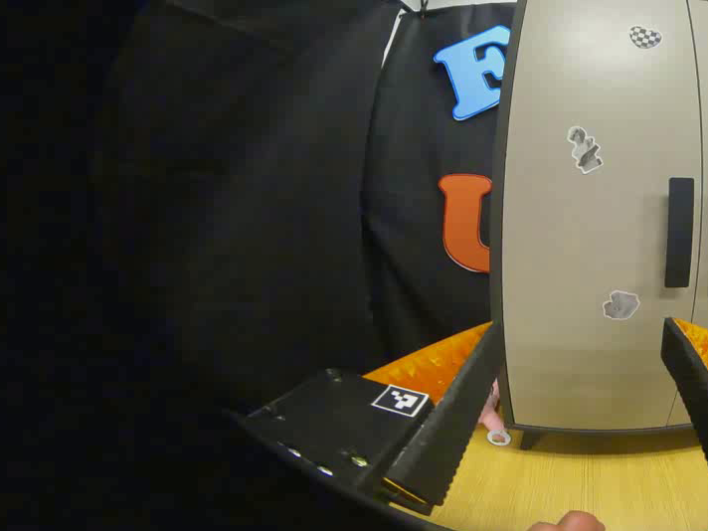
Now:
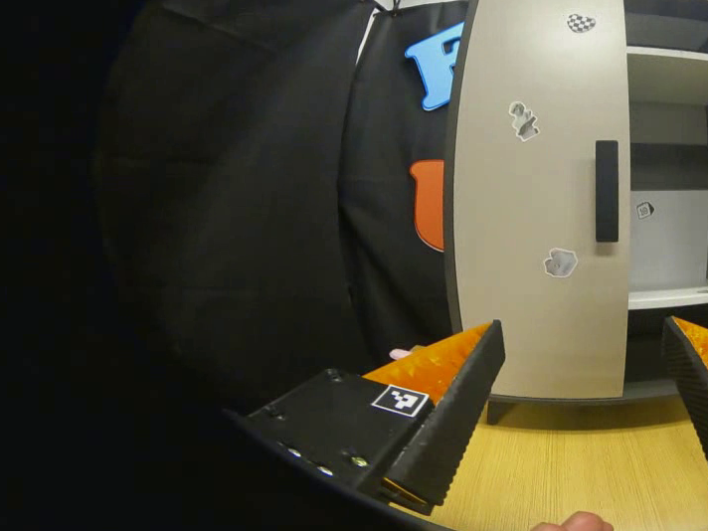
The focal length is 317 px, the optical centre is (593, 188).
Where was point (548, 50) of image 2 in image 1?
[610, 65]
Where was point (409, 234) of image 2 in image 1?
[436, 250]
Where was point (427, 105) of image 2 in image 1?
[458, 115]
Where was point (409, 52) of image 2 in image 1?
[438, 56]
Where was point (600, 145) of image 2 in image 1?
[674, 181]
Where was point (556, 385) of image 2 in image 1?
[601, 419]
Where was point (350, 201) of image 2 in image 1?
[373, 213]
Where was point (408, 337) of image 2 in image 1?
hidden
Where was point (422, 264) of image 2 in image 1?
[448, 281]
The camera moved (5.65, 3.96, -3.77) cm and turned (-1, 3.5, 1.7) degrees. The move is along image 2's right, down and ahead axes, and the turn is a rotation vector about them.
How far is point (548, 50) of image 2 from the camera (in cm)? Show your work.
In image 1: (610, 65)
Lens distortion: too large to triangulate
Estimated depth ≈ 40.8 cm
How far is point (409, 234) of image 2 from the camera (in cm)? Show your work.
In image 1: (436, 250)
Lens distortion: too large to triangulate
Estimated depth ≈ 75.2 cm
